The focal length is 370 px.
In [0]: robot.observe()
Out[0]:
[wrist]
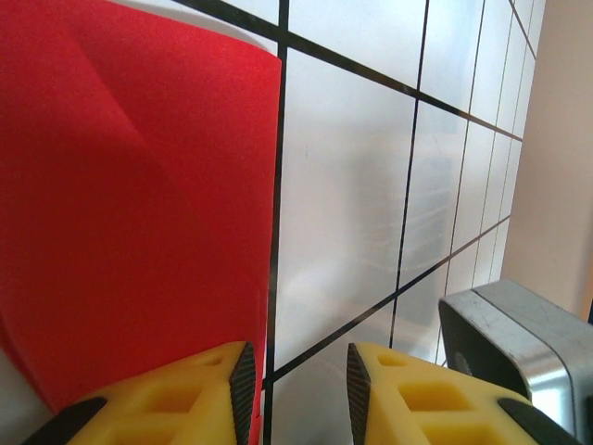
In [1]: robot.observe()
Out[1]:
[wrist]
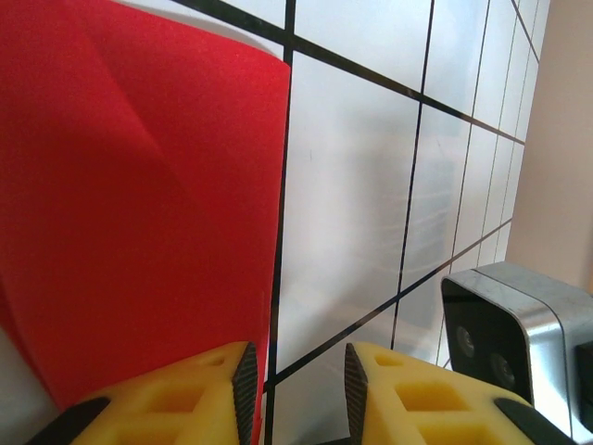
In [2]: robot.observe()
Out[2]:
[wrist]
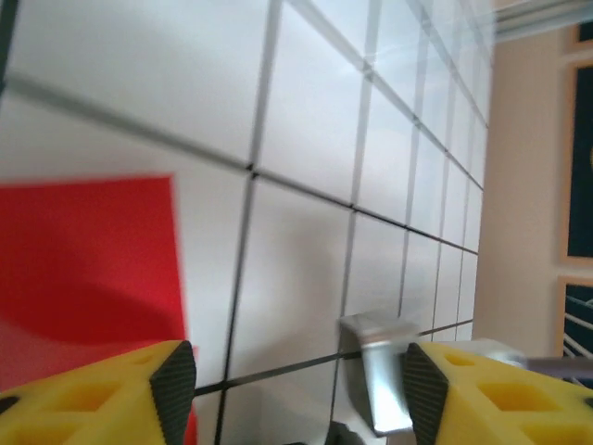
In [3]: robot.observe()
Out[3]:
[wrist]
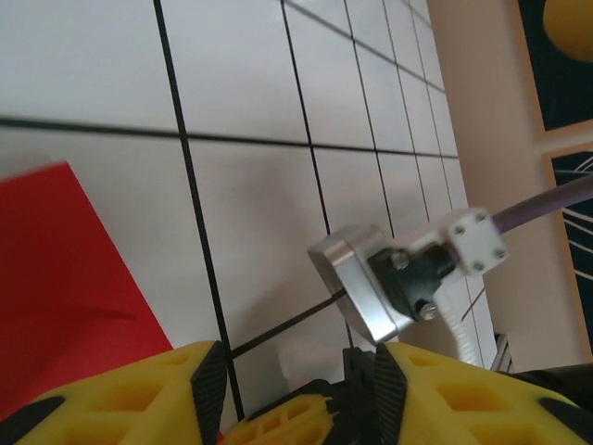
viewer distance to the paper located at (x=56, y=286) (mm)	114
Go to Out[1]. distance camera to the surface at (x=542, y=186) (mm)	528
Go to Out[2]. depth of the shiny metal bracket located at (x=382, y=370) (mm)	137
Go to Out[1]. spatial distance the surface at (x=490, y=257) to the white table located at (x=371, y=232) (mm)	320
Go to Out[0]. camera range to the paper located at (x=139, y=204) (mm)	69
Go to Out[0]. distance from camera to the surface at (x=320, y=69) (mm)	110
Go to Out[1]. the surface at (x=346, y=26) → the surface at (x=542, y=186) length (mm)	537
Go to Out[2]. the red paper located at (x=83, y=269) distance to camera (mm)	117
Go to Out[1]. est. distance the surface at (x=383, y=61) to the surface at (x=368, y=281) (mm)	89
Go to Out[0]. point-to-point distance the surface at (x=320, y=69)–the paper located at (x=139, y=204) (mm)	70
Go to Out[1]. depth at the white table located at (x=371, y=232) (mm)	153
